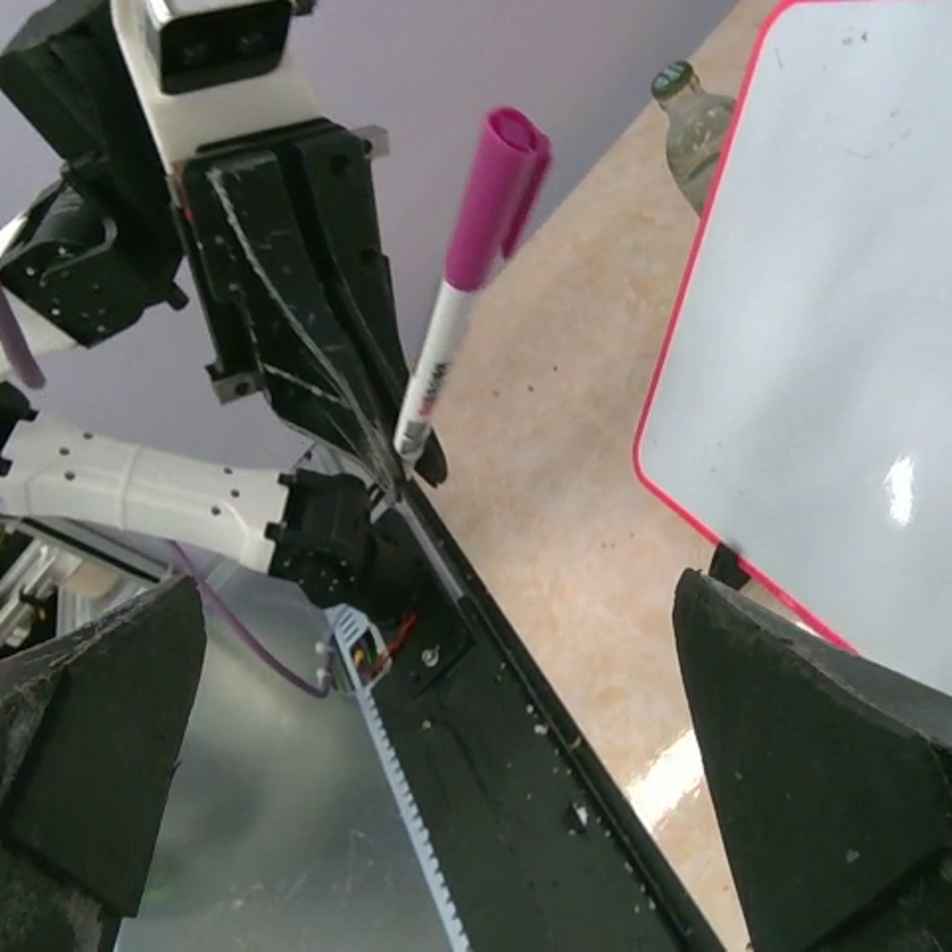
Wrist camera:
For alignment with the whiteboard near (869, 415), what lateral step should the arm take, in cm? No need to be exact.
My estimate is 20 cm to the right.
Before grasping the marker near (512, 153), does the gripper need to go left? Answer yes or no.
No
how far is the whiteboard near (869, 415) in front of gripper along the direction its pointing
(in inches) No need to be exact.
Something like 7 in.
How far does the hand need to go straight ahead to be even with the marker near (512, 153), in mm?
About 61 mm along the axis.
